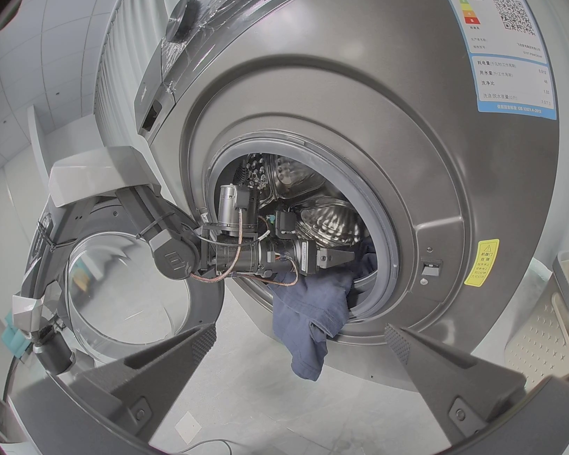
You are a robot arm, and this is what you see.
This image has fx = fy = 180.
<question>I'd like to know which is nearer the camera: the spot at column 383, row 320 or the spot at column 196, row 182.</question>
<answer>spot at column 383, row 320</answer>
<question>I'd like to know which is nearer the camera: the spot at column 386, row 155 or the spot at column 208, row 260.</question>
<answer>spot at column 386, row 155</answer>
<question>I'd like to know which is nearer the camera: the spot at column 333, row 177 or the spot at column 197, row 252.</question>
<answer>spot at column 333, row 177</answer>
